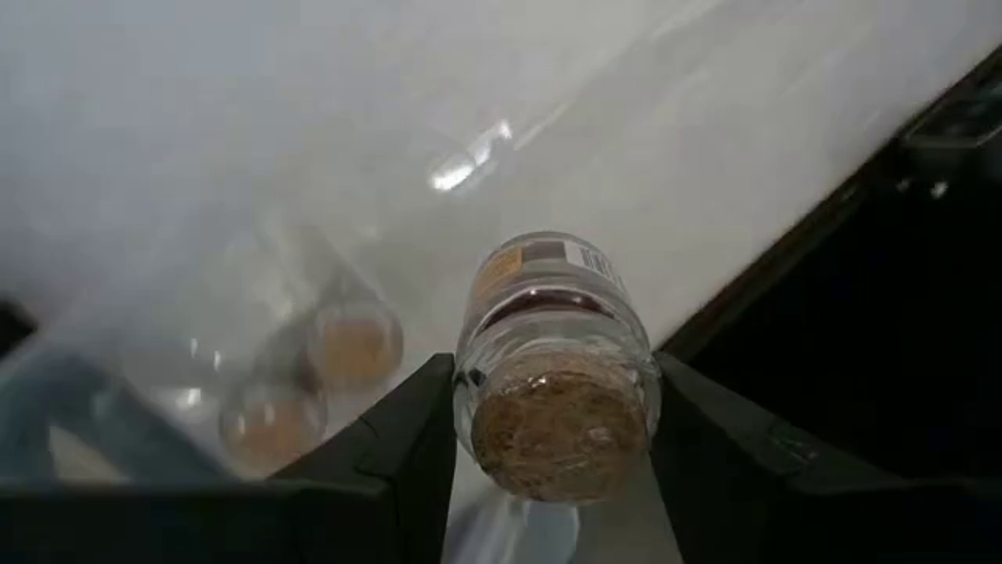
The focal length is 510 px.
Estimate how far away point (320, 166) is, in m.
0.242
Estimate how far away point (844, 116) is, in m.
0.300
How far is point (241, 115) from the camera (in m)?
0.229
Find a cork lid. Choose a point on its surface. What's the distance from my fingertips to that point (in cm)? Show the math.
Where the fingertips would meet: at (552, 375), depth ≈ 11.0 cm
Cork lid: at (556, 368), depth ≈ 7.9 cm
Forward = object depth - fingertip depth = 7.9 - 11.0 = -3.1 cm
Right of the fingertips ≈ -0.2 cm
Down from the fingertips ≈ -0.6 cm
Total distance = √(forward² + right² + down²) = √((-3.1)² + (-0.2)² + (-0.6)²) = 3.2 cm
